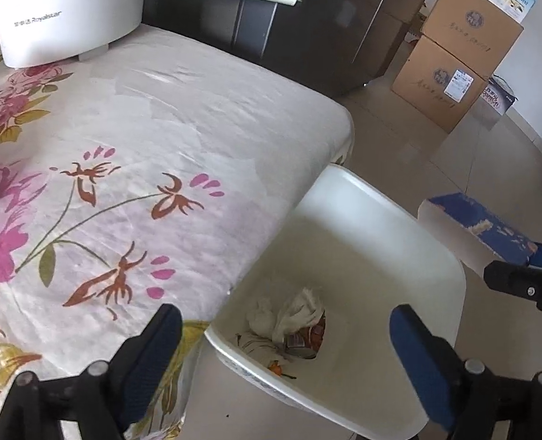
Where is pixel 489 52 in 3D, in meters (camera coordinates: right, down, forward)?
(0.798, -0.639, 0.704)

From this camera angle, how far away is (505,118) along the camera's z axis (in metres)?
1.643

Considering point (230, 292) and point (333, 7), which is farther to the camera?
point (333, 7)

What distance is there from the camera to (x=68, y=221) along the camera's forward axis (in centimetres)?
15.0

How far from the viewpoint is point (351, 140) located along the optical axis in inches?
11.57

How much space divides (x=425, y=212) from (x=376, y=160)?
62.6 centimetres

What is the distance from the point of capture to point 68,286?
128 mm

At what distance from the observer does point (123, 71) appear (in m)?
0.251

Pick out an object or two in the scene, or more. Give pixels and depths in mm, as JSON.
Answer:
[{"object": "flowered tabletop", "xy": [185, 124], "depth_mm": 219}]

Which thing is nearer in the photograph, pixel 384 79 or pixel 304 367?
pixel 304 367

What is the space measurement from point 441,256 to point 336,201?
140 millimetres

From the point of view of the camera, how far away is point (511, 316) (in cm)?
59.2

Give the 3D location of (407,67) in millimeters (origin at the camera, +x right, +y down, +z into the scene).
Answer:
(544, -628, 957)

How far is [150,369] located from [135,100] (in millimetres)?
231

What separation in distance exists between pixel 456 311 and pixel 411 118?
3.109 ft

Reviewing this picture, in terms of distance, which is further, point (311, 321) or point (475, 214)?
point (311, 321)

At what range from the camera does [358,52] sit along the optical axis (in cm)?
68.6

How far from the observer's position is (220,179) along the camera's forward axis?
0.636ft
